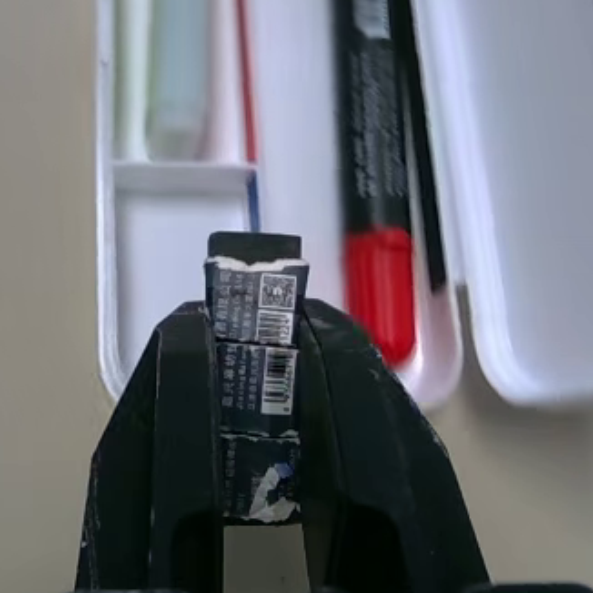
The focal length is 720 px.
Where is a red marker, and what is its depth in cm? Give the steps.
Pixel: (371, 99)
Edge pixels: (340, 146), (404, 143)
Size in the image = sqrt((404 - 340)**2 + (146 - 143)**2) = 64 px
Real size ~ 1.6 cm
Depth = focal length * real size / size in the image = 720 * 1.6 / 64 = 18.0 cm
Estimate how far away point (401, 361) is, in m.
0.168
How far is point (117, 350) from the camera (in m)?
0.168
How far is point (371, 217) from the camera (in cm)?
17.3
